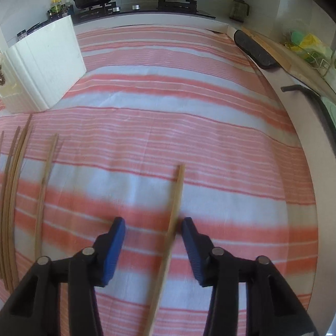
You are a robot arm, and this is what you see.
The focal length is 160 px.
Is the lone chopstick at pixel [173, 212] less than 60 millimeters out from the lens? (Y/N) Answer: N.
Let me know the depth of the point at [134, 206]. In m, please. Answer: 0.125 meters.
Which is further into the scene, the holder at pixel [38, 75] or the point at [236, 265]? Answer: The holder at pixel [38, 75].
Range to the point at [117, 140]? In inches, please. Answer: 6.0 inches.
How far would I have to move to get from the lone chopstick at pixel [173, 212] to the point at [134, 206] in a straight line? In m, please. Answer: 0.032 meters.
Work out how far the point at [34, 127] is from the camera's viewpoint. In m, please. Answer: 0.162 meters.
